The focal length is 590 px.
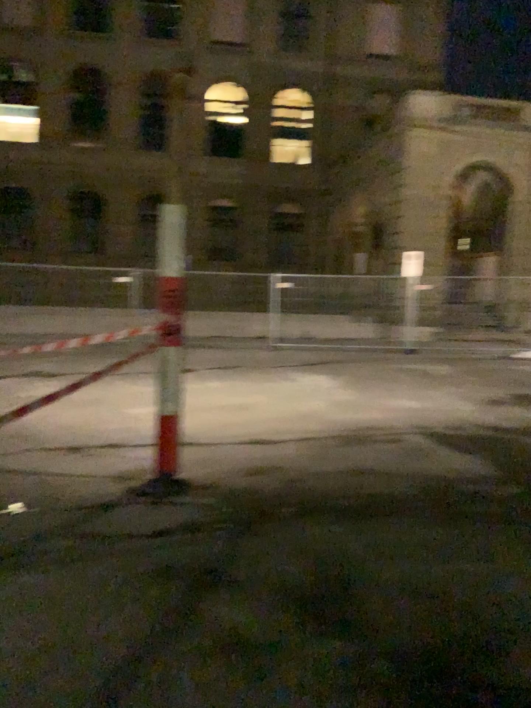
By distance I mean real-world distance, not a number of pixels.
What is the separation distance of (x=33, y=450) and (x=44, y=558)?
1976mm

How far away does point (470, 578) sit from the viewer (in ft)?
9.39

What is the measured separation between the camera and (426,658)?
88.1 inches

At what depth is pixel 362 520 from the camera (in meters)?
3.61

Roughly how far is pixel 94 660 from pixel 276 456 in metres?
2.87

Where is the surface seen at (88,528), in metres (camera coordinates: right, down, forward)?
(-1.02, 1.05, 3.41)

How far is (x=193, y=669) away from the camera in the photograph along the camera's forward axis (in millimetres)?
2152

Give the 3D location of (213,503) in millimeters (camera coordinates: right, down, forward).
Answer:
(-339, 1035, 3883)

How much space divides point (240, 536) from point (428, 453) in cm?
223

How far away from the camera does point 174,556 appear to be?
3.07m

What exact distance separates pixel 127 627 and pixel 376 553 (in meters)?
1.36

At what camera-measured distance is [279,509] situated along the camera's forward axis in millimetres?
3795

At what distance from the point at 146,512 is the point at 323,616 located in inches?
60.7

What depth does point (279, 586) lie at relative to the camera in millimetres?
2768

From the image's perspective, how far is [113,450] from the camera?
16.3 feet

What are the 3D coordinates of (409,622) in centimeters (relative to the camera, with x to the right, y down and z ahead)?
(61, 116, 247)

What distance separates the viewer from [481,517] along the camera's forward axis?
3.68 meters
